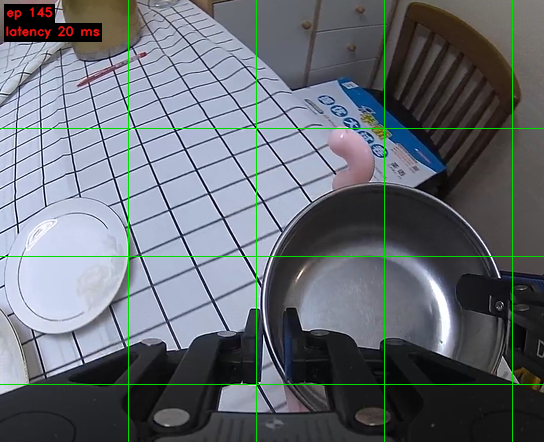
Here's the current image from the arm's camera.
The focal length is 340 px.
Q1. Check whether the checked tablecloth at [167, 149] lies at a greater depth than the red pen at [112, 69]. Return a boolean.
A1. false

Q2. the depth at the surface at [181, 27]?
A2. 57.4 cm

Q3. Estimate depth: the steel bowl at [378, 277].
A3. 18.2 cm

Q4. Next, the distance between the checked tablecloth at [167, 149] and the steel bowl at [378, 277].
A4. 33.0 cm

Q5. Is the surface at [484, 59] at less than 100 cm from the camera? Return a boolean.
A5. true

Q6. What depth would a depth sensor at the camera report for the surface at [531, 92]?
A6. 63.8 cm

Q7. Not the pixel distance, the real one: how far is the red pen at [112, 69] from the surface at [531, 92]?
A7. 94.5 cm

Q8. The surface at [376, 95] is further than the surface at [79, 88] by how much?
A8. 52.8 cm

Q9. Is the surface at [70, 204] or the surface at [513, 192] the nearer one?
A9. the surface at [70, 204]

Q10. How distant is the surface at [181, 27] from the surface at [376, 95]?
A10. 67.6 cm

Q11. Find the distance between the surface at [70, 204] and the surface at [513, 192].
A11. 105.2 cm

